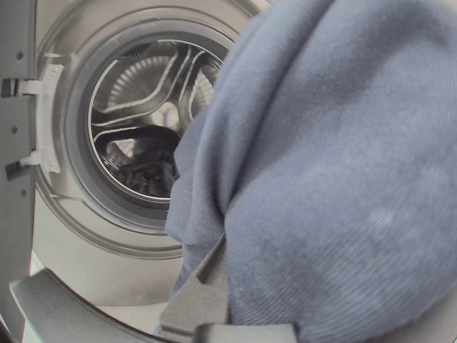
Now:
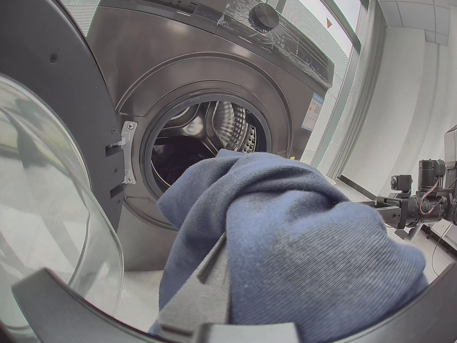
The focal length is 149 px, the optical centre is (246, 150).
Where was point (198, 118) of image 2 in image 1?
[171, 105]
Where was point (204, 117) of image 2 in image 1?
[179, 101]
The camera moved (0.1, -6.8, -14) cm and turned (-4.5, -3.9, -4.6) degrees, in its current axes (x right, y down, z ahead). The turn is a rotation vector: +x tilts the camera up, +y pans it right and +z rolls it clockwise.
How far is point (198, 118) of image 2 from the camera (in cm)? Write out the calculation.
Same point in image 1: (171, 105)
Lens distortion: too large to triangulate
Depth by eye ≈ 54.1 cm
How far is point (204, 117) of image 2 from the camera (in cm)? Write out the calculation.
Same point in image 1: (179, 101)
Lens distortion: too large to triangulate
Depth by eye ≈ 55.0 cm
